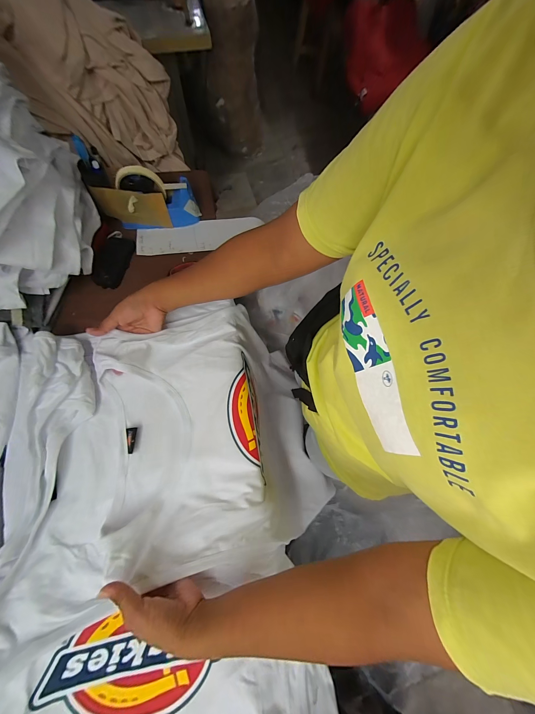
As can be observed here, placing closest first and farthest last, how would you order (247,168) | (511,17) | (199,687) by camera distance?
1. (511,17)
2. (199,687)
3. (247,168)

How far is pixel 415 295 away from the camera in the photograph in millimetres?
197

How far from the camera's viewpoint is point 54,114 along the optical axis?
1.514 ft

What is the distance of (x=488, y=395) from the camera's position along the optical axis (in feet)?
0.506

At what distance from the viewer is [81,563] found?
368mm

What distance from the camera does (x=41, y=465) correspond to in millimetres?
389

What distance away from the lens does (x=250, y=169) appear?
1682 mm

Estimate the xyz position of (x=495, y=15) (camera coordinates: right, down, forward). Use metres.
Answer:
(0.126, -0.188, 0.141)

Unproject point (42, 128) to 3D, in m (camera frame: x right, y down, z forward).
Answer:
(-0.397, -0.402, 0.452)

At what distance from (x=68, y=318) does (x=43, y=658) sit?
0.489m

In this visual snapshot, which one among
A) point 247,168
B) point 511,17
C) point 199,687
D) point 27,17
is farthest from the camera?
point 247,168

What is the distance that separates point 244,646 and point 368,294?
379 millimetres

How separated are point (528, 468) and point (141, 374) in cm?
46.8

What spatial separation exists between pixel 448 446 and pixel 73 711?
0.537 metres

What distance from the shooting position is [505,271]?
5.63 inches

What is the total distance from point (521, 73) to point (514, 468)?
0.700ft

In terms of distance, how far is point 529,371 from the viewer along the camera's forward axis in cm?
13.8

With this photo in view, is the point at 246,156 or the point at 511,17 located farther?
the point at 246,156

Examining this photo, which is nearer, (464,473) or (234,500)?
(464,473)

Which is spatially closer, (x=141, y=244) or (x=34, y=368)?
(x=34, y=368)

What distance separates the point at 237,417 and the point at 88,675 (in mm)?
366

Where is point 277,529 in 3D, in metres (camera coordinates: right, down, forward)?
(0.016, 0.279, 0.415)

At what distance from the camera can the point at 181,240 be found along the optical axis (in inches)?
21.81
